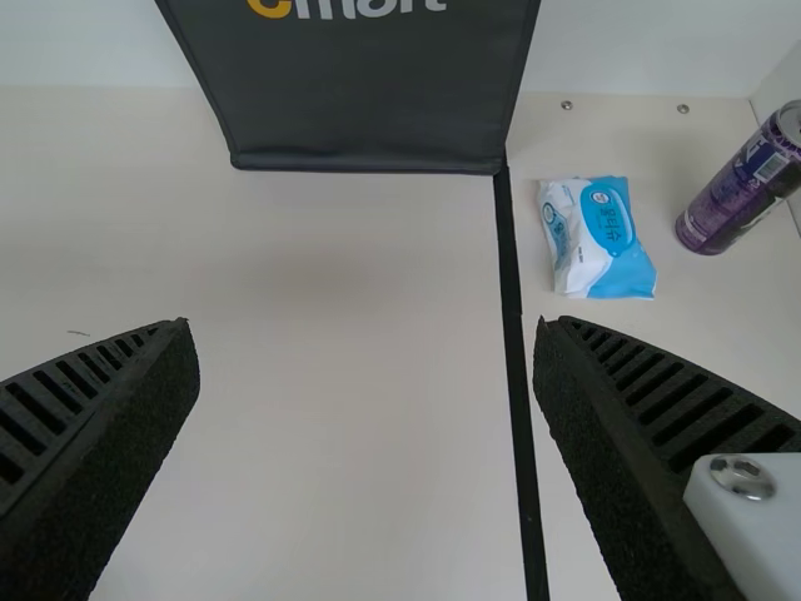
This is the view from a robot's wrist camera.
Query: Could you tell me whether the pack would fit into a gap 6cm wide? Return a boolean.
Result: false
Query: how big is the pack lengthwise
Report lengths in cm.
Result: around 12.1cm
Query: Depth reading at the pack in cm?
Result: around 44.1cm
